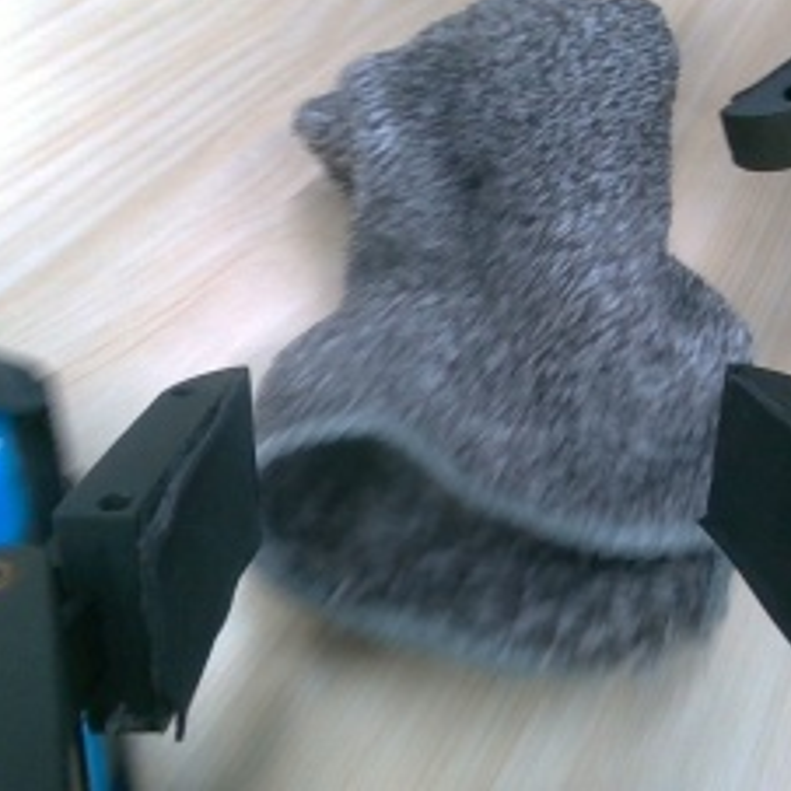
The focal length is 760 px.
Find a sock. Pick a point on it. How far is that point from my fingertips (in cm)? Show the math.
Where the fingertips would meet: at (478, 422), depth ≈ 11.4 cm
Sock: at (512, 320), depth ≈ 14.2 cm
Forward = object depth − fingertip depth = 14.2 − 11.4 = 2.8 cm
Right of the fingertips ≈ 0.9 cm
Down from the fingertips ≈ -1.7 cm
Straight-line distance = √(forward² + right² + down²) = √(2.8² + 0.9² + (-1.7)²) = 3.4 cm
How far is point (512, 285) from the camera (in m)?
0.146
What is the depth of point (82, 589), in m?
0.068
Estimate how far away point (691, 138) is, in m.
0.243
